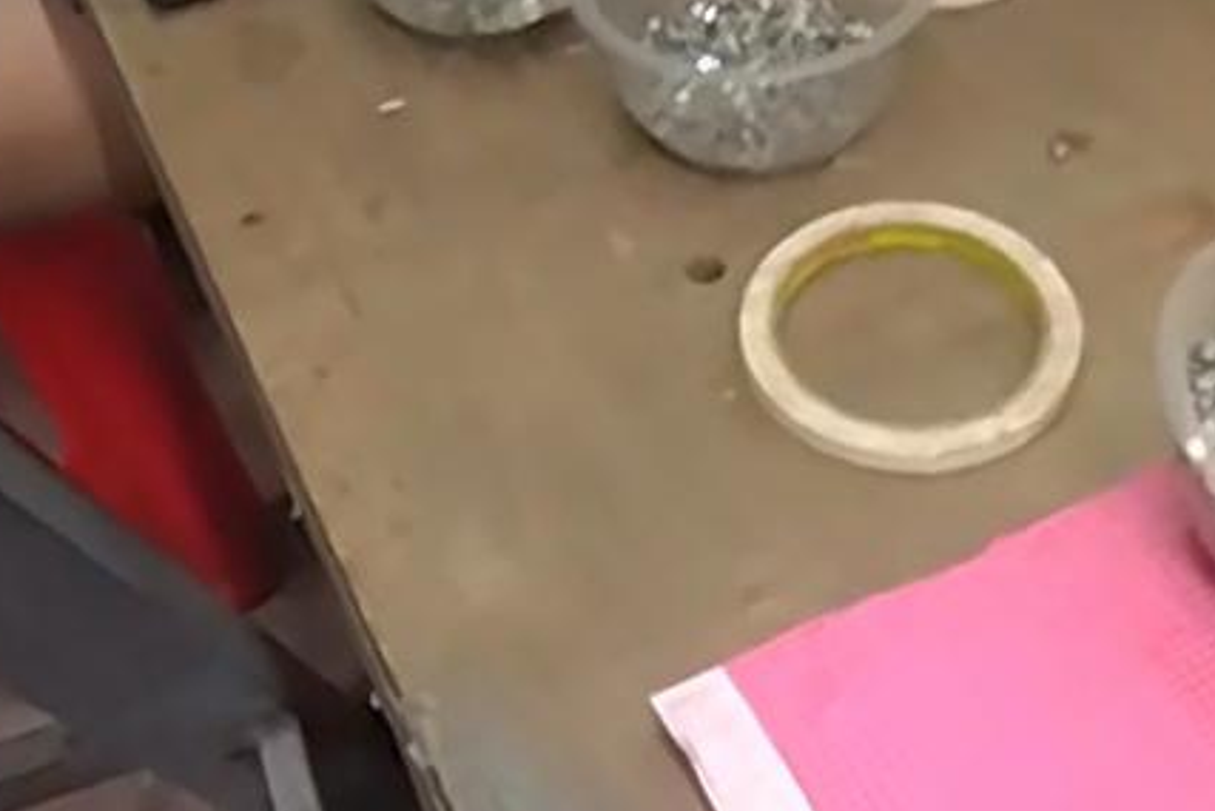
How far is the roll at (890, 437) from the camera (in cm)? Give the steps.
Edges: (737, 337), (1084, 337)
Actual size ≈ 10.2 cm
Size in pixels = 1084 - 737 = 347 px
Focal length ≈ 1770 px
Depth = focal length × actual size / size in pixels = 1770 × 10.2 / 347 = 52.0 cm
